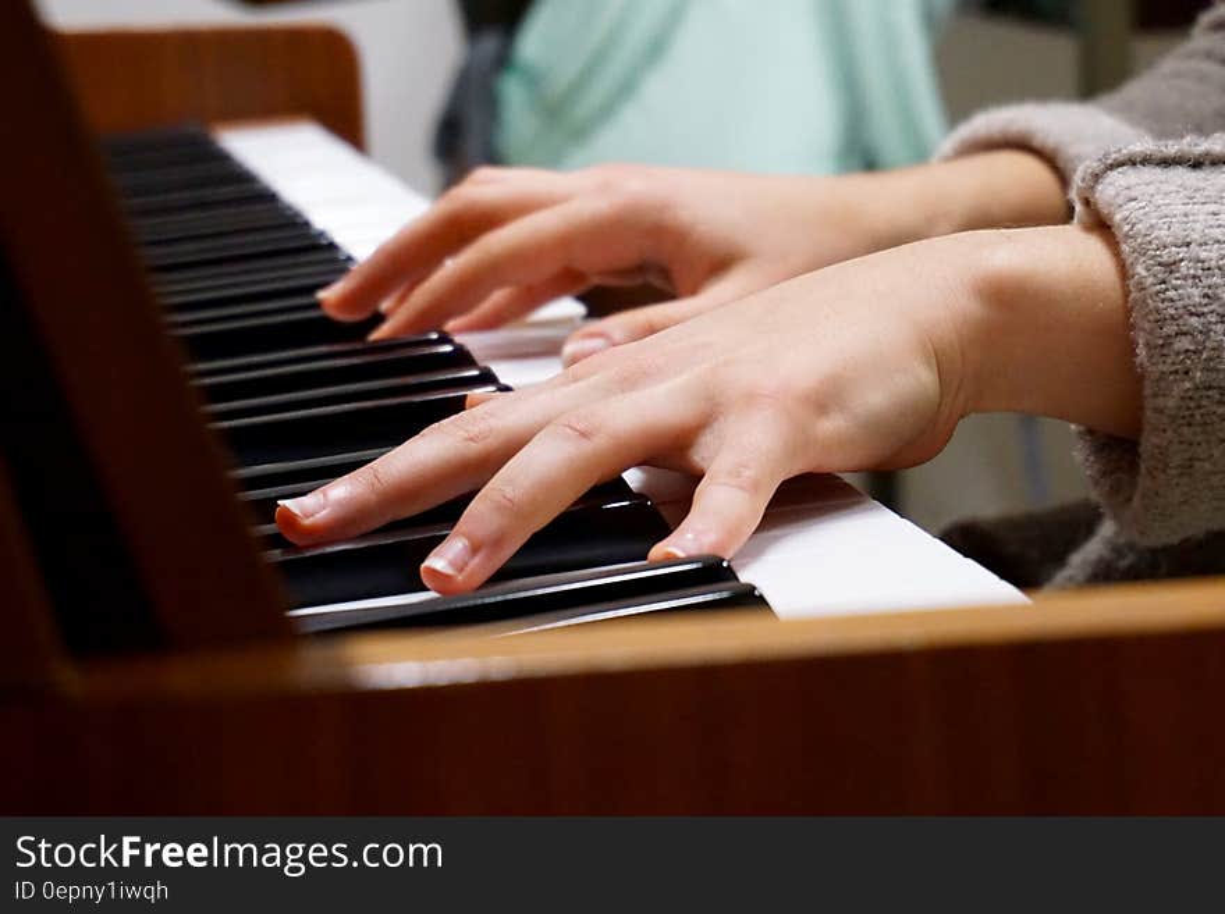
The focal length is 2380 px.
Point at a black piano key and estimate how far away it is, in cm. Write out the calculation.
Location: (538, 597)
Endpoints: (295, 626), (734, 572)
Size in pixels = √((734 - 295)² + (626 - 572)²) = 442 px
Actual size ≈ 9.0 cm
Distance = focal length · actual size / size in pixels = 2380 · 9.0 / 442 = 48.5 cm
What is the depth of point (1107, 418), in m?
0.600
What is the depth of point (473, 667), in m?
0.387
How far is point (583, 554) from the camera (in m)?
0.515
